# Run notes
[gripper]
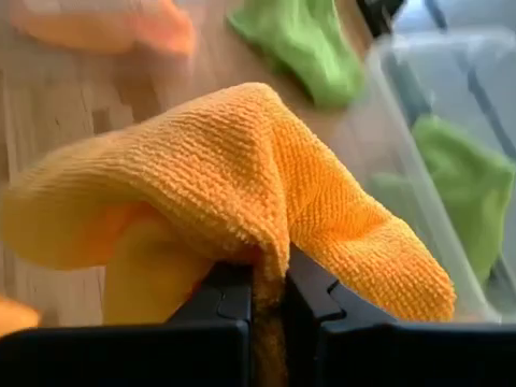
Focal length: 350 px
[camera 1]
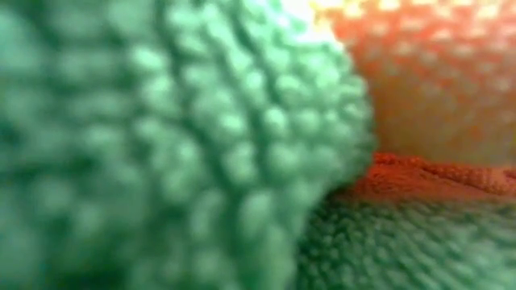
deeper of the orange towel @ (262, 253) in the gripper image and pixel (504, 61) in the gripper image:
pixel (504, 61) in the gripper image
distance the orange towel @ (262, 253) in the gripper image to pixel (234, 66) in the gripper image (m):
0.412
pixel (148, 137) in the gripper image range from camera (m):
0.101
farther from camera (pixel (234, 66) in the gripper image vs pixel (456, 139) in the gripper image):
pixel (234, 66) in the gripper image
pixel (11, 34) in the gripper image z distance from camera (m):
0.313
